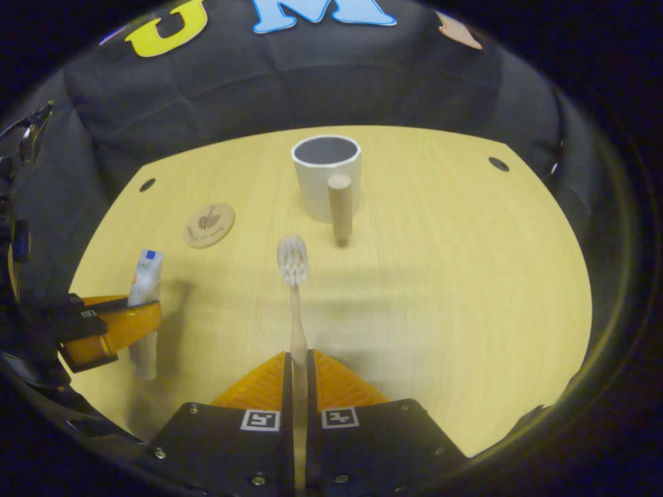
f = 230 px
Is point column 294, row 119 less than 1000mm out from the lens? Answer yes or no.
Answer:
Yes.
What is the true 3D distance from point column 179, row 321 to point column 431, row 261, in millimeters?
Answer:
Approximately 335mm.
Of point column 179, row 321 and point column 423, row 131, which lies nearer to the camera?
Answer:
Point column 179, row 321.
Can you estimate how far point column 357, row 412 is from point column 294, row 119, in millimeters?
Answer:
Approximately 701mm.
